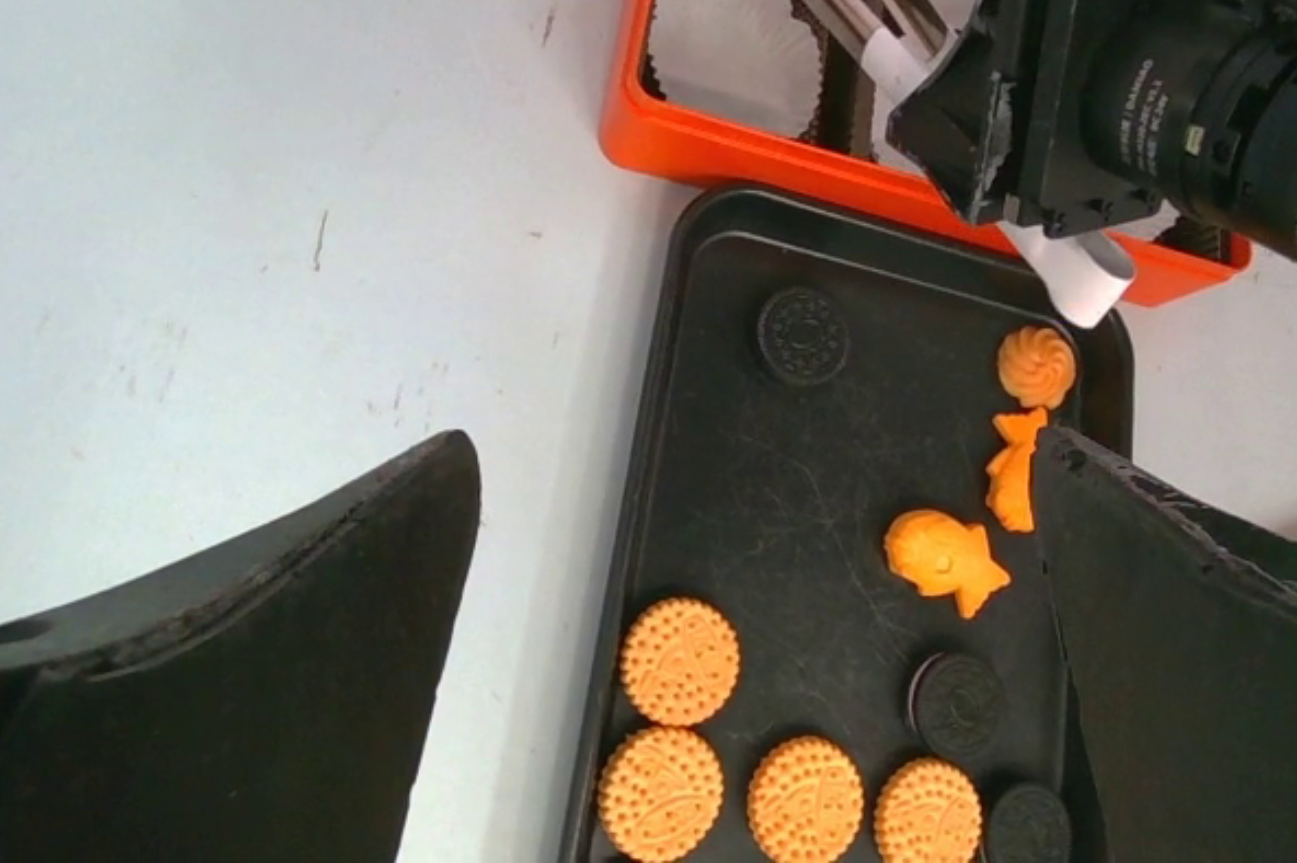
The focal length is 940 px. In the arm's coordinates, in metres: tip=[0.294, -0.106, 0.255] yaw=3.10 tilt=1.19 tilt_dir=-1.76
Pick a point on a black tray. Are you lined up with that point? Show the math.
Black tray: at (706, 447)
Where the gripper would land, going straight down: (538, 549)
Offset right in the picture: about 0.068 m
Offset up in the picture: about 0.044 m
Picture right, in the arm's axes = (cos(yaw), sin(yaw)) = (cos(3.10), sin(3.10)) = (-0.999, 0.042)
Picture up, in the arm's axes = (-sin(yaw), cos(yaw)) = (-0.042, -0.999)
Move = offset right * picture right + offset up * picture up = 0.068 * (-0.999, 0.042) + 0.044 * (-0.042, -0.999) = (-0.070, -0.041) m
Goal = tip + move = (0.294, -0.106) + (-0.070, -0.041) = (0.224, -0.147) m
Distance to move = sqrt((-0.070)^2 + (-0.041)^2) = 0.081 m
Lined up (within 0.02 m)? 0.081 >= 0.02, so no
